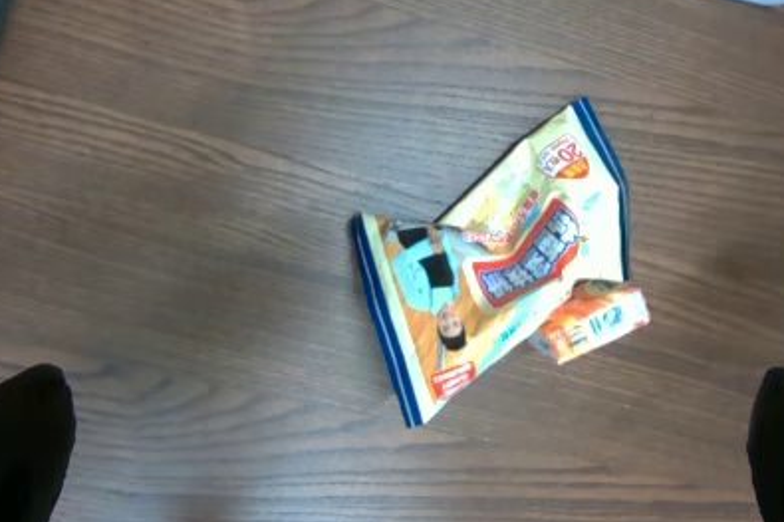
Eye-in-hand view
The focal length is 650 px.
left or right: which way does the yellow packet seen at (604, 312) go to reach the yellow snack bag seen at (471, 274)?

left

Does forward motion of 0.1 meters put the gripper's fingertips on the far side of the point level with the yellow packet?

no

